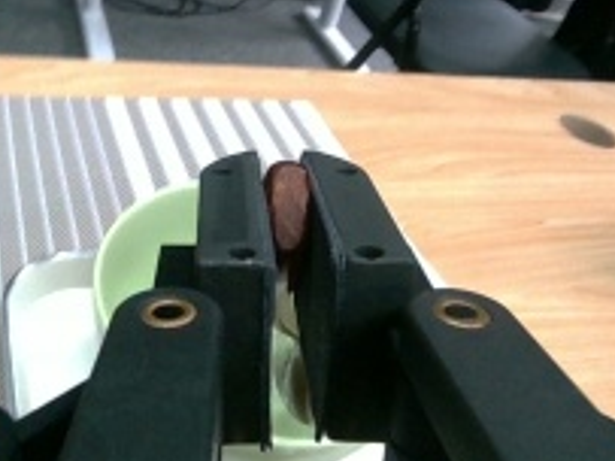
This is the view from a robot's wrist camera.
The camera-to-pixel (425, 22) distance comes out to 114.4 centimetres.
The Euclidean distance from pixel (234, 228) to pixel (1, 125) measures 33.6 centimetres.
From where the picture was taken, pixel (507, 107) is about 58.0 centimetres away.
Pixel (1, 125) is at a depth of 36.7 centimetres.
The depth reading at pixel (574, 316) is 38.9 centimetres.
